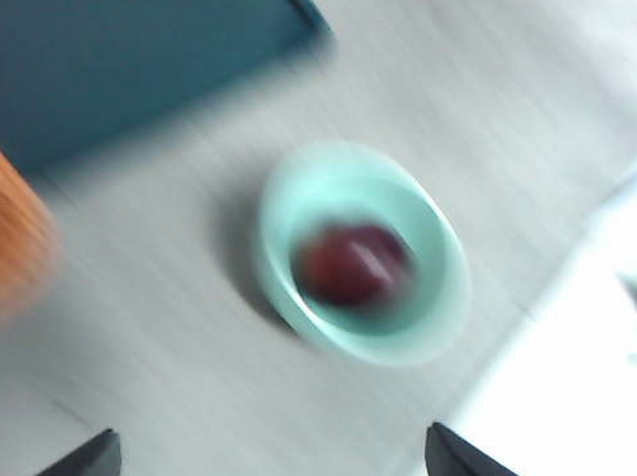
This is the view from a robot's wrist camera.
Prompt: The bowl at 422,320 — left of the gripper or not? Return JSON.
Response: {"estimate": false}

Prompt: Verify: TCP axis passes within 0.03 metres of the plum at 354,263. Return JSON.
Response: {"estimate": false}

Prompt: How far forward is the bowl at 422,320, measured from the fingertips along where the gripper points in m? Return JSON.
Response: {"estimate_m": 0.214}

Prompt: How much more must the gripper move forward for its fingers to be level with the plum at 354,263 in m? Return JSON.
Response: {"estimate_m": 0.199}

